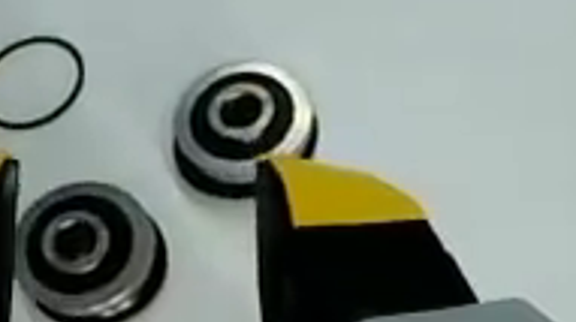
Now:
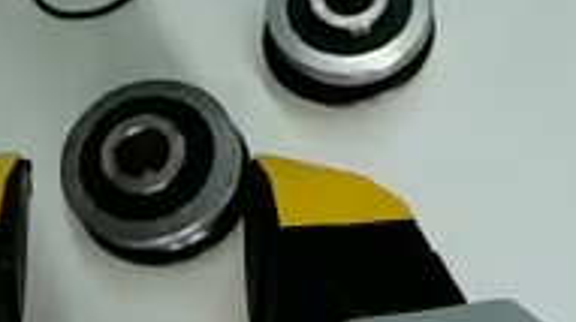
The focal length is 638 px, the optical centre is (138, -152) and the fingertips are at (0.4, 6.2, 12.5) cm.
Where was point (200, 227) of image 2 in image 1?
[127, 297]
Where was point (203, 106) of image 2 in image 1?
[124, 203]
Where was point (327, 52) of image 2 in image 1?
[224, 158]
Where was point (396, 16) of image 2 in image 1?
[281, 125]
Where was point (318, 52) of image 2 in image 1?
[216, 158]
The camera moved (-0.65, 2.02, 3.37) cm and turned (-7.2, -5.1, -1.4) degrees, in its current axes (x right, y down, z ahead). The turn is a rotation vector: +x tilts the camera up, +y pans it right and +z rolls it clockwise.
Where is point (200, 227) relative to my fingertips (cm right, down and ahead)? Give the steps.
Same point in image 1: (127, 297)
Lens distortion: too large to triangulate
Estimated depth ~ 11.7 cm
Right of the camera ~ 1.3 cm
Down from the camera ~ 8.0 cm
From the fingertips = (right, down, depth) - fingertips = (1.3, 8.0, 11.7) - (0.4, 6.2, 12.5) = (0.9, 1.8, -0.8) cm
Between the fingers? no
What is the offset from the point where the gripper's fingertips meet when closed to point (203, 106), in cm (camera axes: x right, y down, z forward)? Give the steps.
Same point in image 1: (124, 203)
Lens distortion: too large to triangulate
Estimated depth ~ 13.6 cm
Right of the camera ~ 1.5 cm
Down from the camera ~ 5.9 cm
From the fingertips = (right, down, depth) - fingertips = (1.5, 5.9, 13.6) - (0.4, 6.2, 12.5) = (1.1, -0.3, 1.1) cm
Between the fingers? maybe
